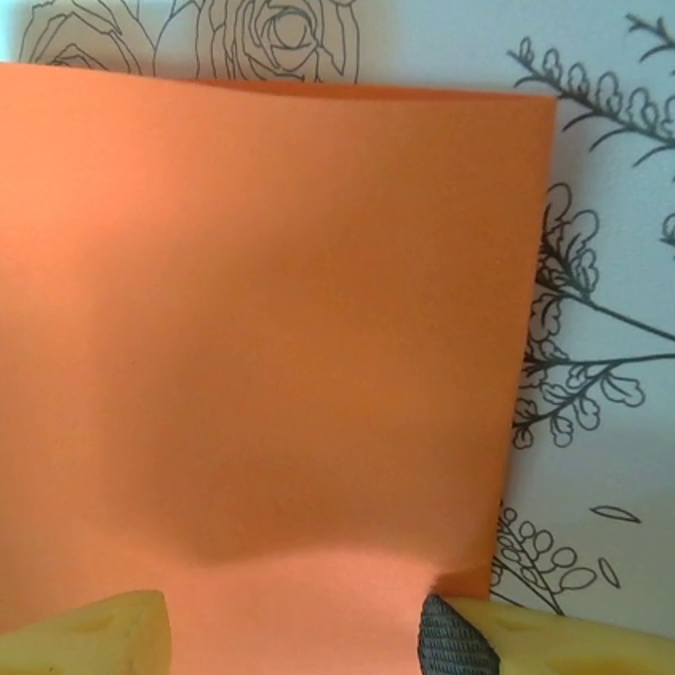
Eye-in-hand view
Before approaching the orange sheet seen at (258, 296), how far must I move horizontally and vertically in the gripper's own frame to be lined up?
0.7 centimeters to the left, 4.6 centimeters up
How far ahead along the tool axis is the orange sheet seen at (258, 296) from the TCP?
1.0 centimeters
